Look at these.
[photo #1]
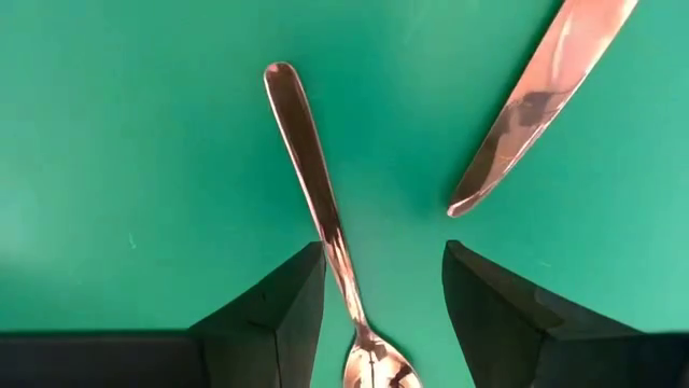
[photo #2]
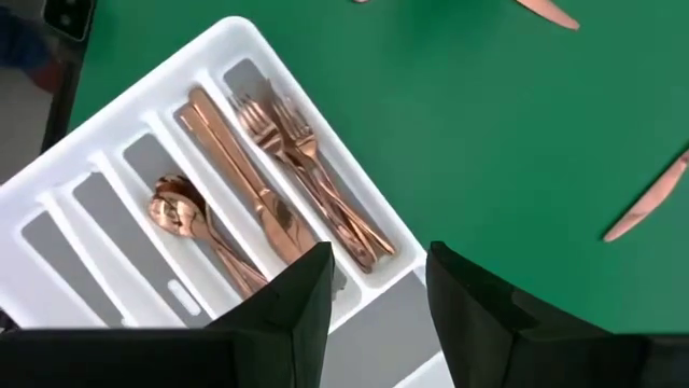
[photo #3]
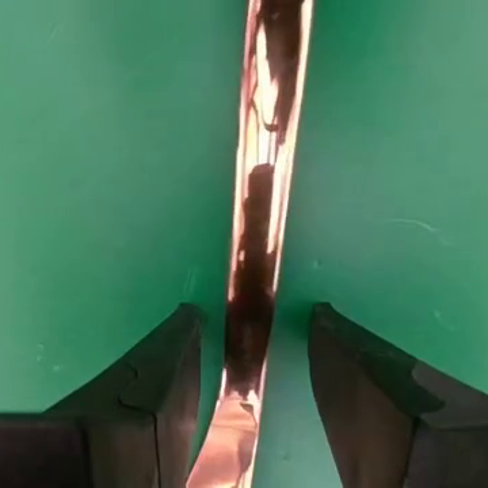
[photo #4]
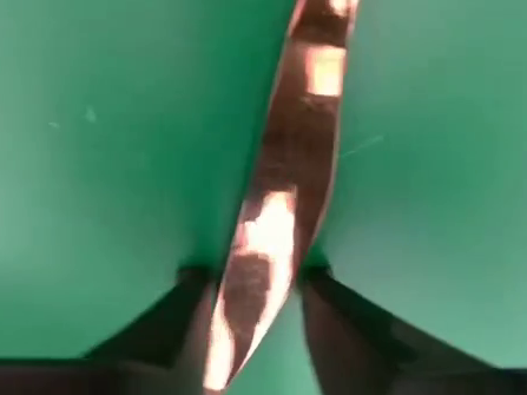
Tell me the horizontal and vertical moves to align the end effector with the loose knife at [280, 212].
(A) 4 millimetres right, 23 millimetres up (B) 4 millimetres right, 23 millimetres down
A
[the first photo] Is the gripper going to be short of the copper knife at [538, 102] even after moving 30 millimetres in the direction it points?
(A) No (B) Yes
A
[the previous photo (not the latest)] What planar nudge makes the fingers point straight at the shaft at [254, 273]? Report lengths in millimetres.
1 millimetre left, 15 millimetres up
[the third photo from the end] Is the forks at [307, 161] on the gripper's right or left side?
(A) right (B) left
B
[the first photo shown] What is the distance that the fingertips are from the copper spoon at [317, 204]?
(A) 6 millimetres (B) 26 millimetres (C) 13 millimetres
B
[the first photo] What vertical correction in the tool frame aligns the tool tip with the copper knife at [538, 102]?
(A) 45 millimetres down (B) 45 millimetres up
B
